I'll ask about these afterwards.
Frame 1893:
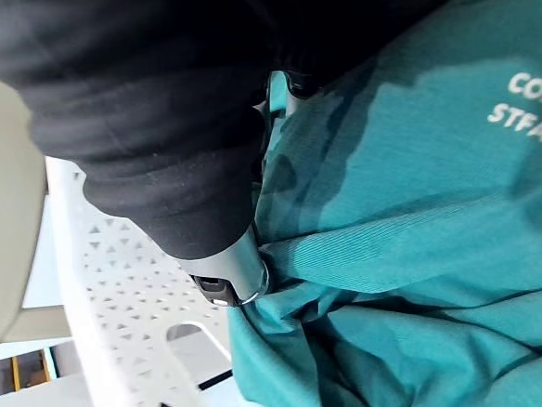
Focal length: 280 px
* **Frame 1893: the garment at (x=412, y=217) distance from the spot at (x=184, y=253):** 64 millimetres.
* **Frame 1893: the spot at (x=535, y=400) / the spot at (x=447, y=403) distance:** 29 millimetres.
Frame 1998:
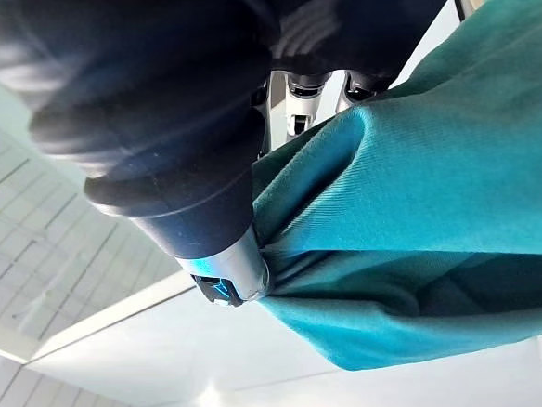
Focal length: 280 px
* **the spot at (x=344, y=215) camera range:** 76 millimetres.
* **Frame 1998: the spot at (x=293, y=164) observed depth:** 82 millimetres.
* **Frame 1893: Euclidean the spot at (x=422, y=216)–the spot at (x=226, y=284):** 59 millimetres.
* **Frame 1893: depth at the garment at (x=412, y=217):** 81 millimetres.
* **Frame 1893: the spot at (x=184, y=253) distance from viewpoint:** 71 millimetres.
